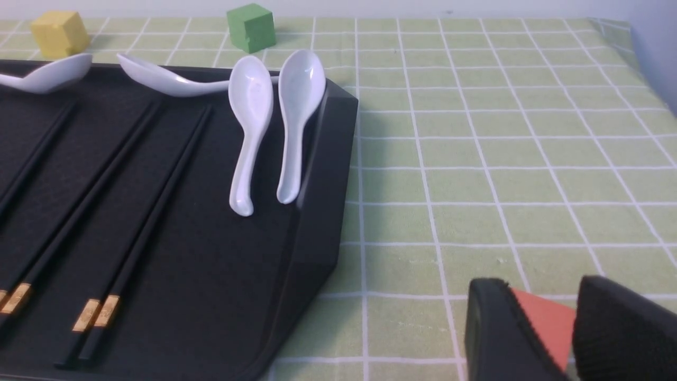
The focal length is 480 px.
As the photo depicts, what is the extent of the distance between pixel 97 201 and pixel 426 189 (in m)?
0.243

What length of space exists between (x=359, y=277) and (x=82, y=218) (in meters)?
0.202

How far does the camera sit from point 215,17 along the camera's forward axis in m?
0.589

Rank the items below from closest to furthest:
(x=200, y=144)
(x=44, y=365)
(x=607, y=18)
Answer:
(x=44, y=365) → (x=200, y=144) → (x=607, y=18)

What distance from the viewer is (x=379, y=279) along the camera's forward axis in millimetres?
300

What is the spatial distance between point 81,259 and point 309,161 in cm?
16.7

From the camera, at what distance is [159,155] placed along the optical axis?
1.295 feet

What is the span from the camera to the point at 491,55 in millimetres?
512

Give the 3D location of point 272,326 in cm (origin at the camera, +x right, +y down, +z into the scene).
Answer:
(-4.2, 7.0, 26.6)

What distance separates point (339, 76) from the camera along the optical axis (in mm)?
495

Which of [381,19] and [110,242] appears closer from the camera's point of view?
[110,242]

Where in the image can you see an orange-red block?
(547, 323)

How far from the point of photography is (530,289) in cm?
29.0

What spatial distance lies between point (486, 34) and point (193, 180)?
37.2 cm

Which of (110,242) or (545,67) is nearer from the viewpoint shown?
(110,242)

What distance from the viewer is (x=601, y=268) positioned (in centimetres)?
30.2

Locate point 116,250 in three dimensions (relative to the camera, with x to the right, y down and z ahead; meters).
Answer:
(-0.154, 0.034, 0.321)

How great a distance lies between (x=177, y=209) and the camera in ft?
1.149
